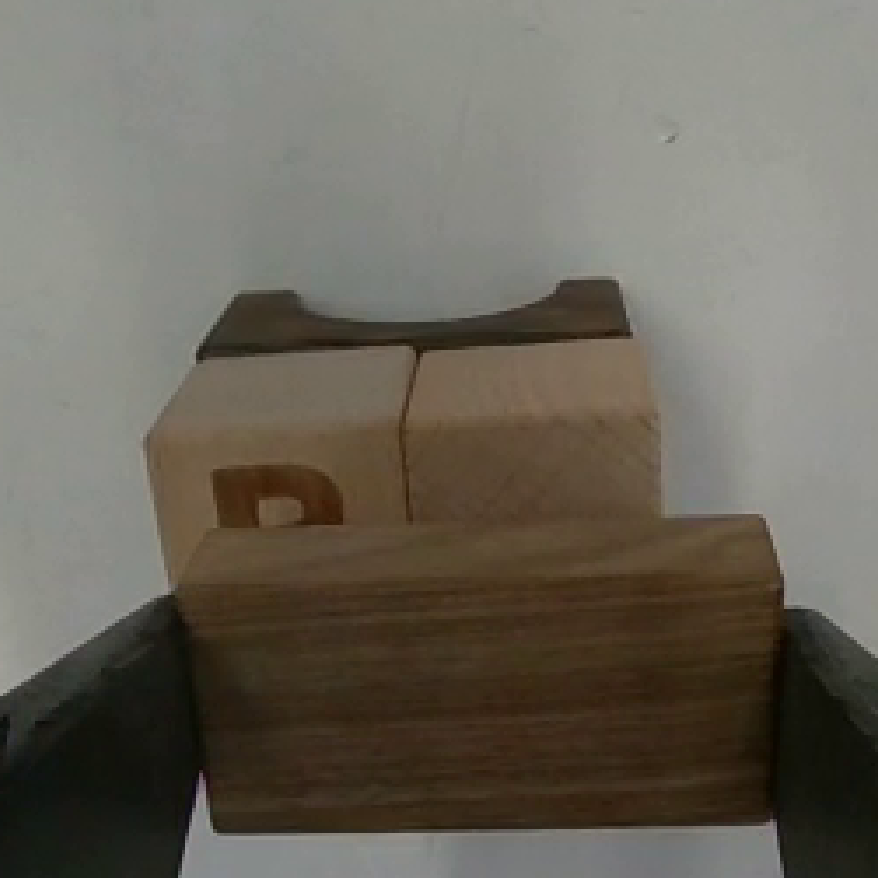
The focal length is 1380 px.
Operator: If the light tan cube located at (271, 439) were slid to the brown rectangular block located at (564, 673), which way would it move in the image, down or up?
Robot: down
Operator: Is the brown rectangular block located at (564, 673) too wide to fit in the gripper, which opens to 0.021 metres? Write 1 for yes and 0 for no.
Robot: 1
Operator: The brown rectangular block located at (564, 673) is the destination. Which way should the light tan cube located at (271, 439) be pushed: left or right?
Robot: right
